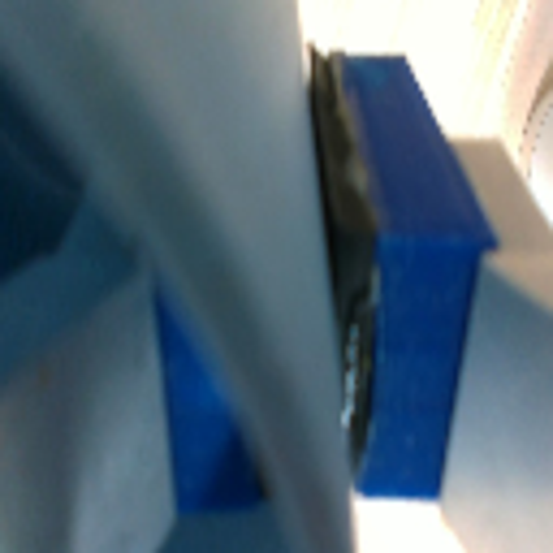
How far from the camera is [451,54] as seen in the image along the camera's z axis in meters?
0.473

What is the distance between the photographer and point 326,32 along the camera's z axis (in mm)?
463

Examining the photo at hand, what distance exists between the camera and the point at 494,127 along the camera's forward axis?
49.4 cm

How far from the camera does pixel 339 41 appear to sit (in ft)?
1.528

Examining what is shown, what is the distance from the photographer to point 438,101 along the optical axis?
485 mm

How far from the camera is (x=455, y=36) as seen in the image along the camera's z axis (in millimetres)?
468

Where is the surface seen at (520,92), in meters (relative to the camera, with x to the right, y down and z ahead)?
(0.219, -0.123, 0.485)

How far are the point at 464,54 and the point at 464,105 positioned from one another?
0.112 feet

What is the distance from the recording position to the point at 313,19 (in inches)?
18.09

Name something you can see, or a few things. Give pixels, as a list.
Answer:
- blue cup (416,261)

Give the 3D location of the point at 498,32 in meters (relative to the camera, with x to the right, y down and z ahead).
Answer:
(0.193, -0.158, 0.468)

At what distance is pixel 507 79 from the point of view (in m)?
0.481
